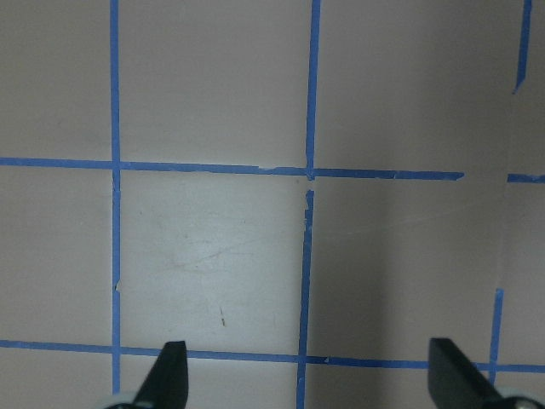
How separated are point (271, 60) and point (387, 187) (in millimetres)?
206

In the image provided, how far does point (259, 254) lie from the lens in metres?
0.493

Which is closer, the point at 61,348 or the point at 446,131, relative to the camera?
the point at 446,131

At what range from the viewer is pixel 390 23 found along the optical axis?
1.508 feet

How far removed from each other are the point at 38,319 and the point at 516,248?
23.96 inches

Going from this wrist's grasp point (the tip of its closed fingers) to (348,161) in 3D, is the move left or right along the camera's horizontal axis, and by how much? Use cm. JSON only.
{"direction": "right", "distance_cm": 7.7}

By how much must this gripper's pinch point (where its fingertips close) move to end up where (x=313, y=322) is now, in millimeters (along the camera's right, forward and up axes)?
(37, 339, -90)

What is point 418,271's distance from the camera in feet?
1.600

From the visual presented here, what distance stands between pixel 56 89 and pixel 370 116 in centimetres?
38.1

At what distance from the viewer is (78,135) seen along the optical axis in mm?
484

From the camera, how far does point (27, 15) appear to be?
1.547ft

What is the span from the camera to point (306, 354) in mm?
504

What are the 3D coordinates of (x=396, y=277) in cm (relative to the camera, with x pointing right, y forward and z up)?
(15.1, 49.0, -8.8)

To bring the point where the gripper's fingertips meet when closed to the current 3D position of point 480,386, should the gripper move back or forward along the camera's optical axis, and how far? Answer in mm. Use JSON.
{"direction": "back", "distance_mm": 49}

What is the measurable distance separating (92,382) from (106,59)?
41.1 centimetres

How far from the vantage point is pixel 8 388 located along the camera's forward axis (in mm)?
520

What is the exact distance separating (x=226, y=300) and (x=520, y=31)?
47.5 cm

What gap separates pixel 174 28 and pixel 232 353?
407mm

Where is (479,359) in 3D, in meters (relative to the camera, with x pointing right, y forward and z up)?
(0.258, 0.497, -0.193)

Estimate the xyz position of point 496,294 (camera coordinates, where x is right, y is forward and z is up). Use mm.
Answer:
(274, 487, -109)

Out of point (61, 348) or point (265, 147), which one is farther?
point (61, 348)

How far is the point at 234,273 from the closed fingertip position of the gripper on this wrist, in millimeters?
343

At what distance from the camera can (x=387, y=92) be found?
1.534 feet

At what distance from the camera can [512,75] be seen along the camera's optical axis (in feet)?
1.510
